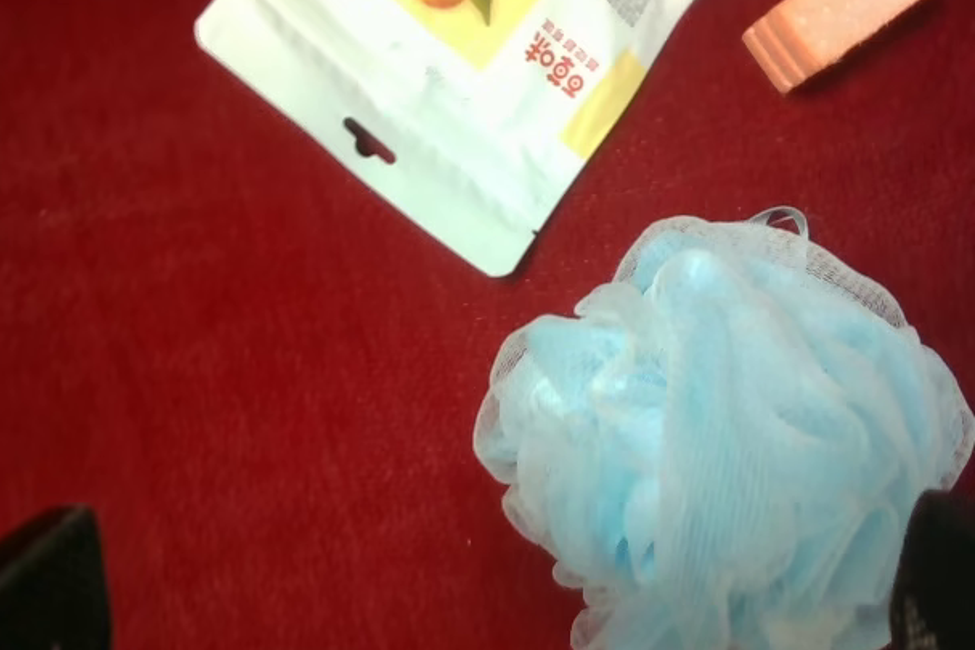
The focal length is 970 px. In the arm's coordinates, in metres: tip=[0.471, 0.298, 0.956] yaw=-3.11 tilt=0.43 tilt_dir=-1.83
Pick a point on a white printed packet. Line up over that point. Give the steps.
White printed packet: pixel (490, 56)
Going straight down, the gripper lands at: (395, 417)
Offset right in the picture ≈ 0.034 m
Offset up in the picture ≈ 0.128 m
Picture right, in the arm's axes = (cos(yaw), sin(yaw)) = (cos(-3.11), sin(-3.11)) = (-1.000, -0.032)
Picture up, in the arm's axes = (-sin(yaw), cos(yaw)) = (0.032, -1.000)
Move = offset right × picture right + offset up × picture up = 0.034 × (-1.000, -0.032) + 0.128 × (0.032, -1.000) = (-0.030, -0.129) m
Target = tip + move = (0.471, 0.298) + (-0.030, -0.129) = (0.441, 0.169) m
Distance to move = √((-0.030)² + (-0.129)²) = 0.132 m
Lined up before the move (within 0.02 m)? 0.132 ≥ 0.02, so no
